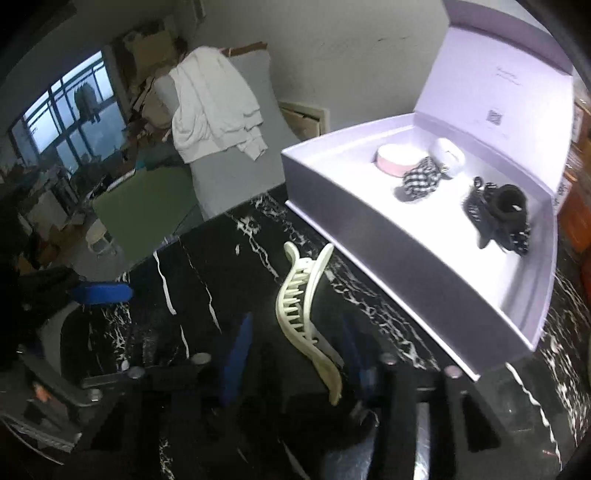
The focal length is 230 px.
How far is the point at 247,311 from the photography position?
0.512 ft

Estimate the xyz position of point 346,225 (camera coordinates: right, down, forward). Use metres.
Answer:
(0.037, -0.021, 0.155)

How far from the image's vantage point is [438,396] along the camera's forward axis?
6.1cm

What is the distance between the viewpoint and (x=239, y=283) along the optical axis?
0.565ft

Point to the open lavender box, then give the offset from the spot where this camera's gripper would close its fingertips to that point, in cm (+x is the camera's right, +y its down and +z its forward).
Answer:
(388,251), offset (5.6, -3.9, 0.0)

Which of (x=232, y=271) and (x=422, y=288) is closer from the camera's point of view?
(x=422, y=288)

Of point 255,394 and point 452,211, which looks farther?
point 452,211

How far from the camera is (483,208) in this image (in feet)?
0.533

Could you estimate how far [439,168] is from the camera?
0.688ft

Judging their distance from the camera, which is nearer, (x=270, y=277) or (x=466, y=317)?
(x=466, y=317)

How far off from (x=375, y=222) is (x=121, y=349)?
0.722ft

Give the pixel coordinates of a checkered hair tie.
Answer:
(419,179)

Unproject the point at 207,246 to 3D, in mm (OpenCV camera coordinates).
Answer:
(-81, -9, 202)

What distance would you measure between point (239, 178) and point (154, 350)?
0.686 m

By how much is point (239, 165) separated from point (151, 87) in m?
1.741

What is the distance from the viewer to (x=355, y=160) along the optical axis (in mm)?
231

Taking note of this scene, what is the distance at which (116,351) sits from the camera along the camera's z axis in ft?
0.460

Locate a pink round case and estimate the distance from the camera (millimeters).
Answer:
(392, 159), 217 millimeters

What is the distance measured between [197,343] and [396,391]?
0.133m

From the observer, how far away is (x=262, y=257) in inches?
7.29
